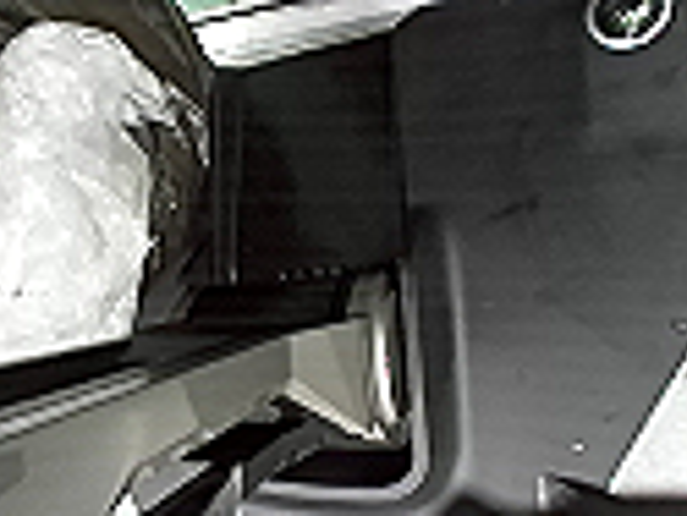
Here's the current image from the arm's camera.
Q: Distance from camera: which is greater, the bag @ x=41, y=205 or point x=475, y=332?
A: point x=475, y=332
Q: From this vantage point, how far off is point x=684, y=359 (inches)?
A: 14.1in
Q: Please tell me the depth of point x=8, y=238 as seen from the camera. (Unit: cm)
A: 21.5cm
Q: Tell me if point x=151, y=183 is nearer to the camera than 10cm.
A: nope
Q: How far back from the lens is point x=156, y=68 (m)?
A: 0.284m
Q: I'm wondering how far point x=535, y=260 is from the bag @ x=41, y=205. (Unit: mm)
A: 334mm
